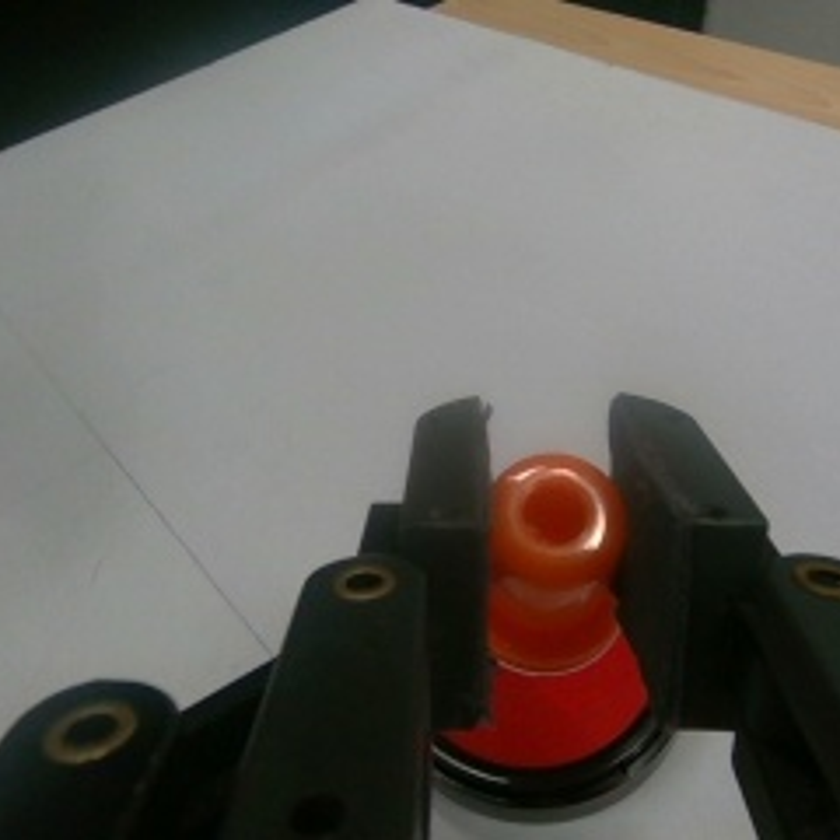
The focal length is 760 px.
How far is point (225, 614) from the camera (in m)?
0.190
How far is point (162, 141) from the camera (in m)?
0.372
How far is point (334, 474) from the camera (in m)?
0.218
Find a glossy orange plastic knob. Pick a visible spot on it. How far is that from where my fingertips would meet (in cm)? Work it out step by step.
Where the fingertips would meet: pixel (542, 463), depth ≈ 11.2 cm
Glossy orange plastic knob: pixel (558, 533), depth ≈ 9.2 cm
Forward = object depth - fingertip depth = 9.2 - 11.2 = -2.0 cm
Right of the fingertips ≈ 0.0 cm
Down from the fingertips ≈ 0.7 cm
Straight-line distance = sqrt(forward^2 + right^2 + down^2) = sqrt((-2.0)^2 + 0.0^2 + 0.7^2) = 2.1 cm
